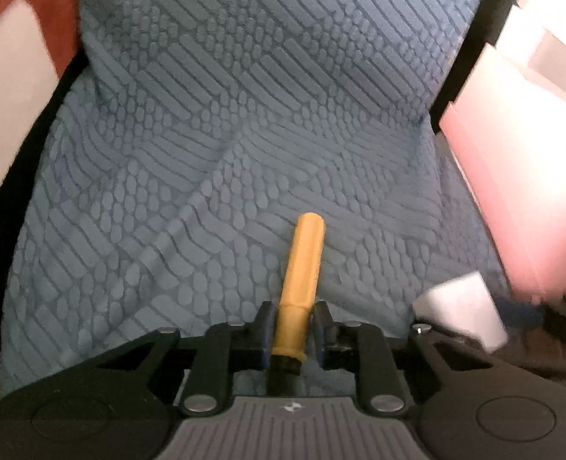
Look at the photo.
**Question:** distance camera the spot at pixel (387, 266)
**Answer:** 0.210 metres

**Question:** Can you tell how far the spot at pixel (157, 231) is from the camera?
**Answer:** 0.192 metres

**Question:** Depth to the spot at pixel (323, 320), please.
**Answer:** 0.116 metres

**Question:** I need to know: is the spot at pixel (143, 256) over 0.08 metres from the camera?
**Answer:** yep

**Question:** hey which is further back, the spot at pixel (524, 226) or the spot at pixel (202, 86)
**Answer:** the spot at pixel (202, 86)

